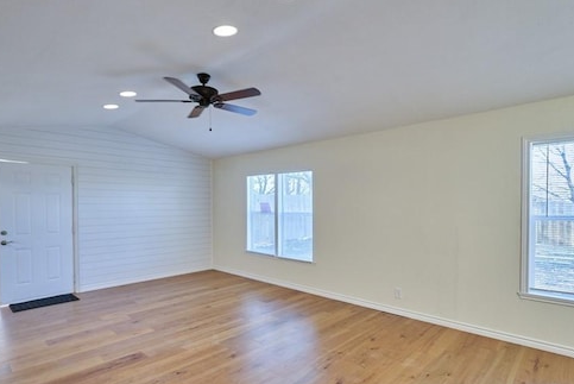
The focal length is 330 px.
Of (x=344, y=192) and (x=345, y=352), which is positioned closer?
(x=345, y=352)

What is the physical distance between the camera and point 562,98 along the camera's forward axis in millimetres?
3184

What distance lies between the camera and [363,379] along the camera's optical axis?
2.66 m

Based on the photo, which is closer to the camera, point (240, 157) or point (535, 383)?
point (535, 383)

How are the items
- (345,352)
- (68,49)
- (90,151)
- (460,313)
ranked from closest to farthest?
(68,49)
(345,352)
(460,313)
(90,151)

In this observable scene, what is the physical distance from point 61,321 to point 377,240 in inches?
165

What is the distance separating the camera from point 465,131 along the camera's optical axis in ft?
12.4

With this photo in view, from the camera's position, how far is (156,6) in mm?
2039

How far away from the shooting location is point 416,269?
13.5 feet

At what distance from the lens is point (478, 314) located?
3.61m

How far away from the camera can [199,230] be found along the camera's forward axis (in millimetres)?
7058

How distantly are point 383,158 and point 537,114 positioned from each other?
1.68 meters

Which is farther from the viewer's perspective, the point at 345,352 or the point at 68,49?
the point at 345,352

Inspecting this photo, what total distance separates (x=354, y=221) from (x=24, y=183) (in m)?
4.93

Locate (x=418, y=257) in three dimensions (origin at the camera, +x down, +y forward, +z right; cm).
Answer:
(82, 410, 164)

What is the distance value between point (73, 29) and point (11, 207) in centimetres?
398

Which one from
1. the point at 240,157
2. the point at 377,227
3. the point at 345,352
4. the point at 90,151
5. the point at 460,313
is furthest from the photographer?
the point at 240,157

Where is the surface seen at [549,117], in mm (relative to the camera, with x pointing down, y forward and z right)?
(-709, 3258, 2528)

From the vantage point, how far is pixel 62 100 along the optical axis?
377 cm

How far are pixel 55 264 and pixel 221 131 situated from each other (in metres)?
3.37

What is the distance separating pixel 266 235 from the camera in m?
6.18

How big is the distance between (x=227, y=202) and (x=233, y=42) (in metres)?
4.60

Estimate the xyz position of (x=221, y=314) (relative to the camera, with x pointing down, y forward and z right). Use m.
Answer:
(1.63, 4.30, -0.86)
